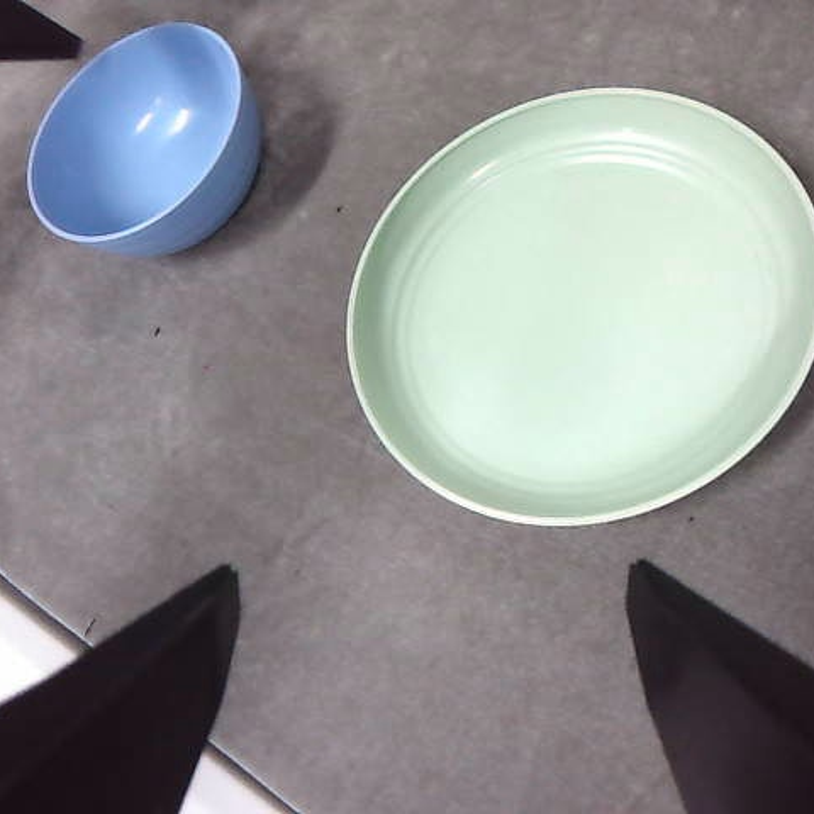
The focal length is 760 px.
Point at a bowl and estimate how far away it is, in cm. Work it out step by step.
Position in the image: (139, 138)
Opposite edges: (33, 139), (260, 139)
Span in the image = 260 - 33 = 227 px
Physical span ≈ 13.2 cm
Distance from the camera = focal length · physical span / span in the image = 760 · 13.2 / 227 = 44.2 cm
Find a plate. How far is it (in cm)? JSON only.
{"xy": [590, 306], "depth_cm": 34.4}
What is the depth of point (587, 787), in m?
0.285
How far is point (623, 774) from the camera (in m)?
0.282
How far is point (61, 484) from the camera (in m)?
0.417
